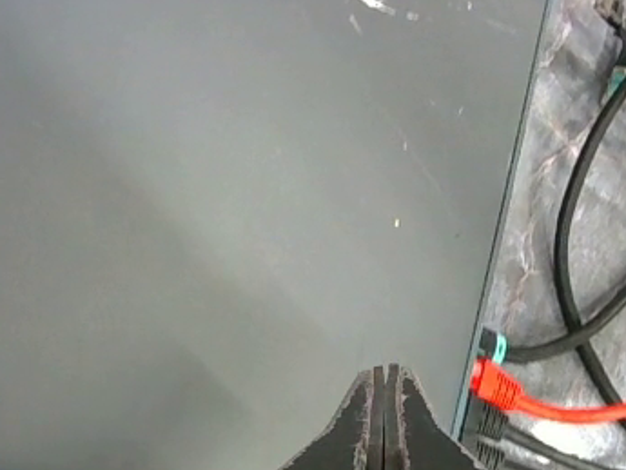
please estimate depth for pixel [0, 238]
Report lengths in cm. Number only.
17.0
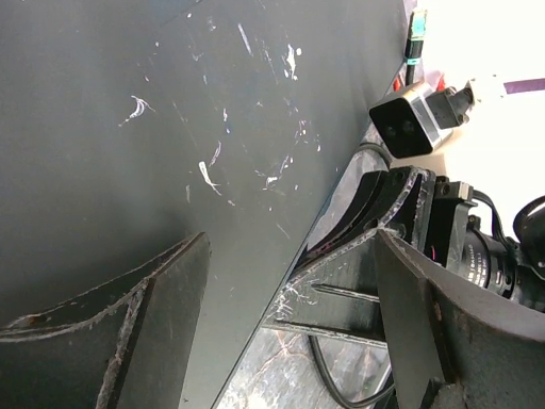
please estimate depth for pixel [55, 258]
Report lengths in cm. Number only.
11.0
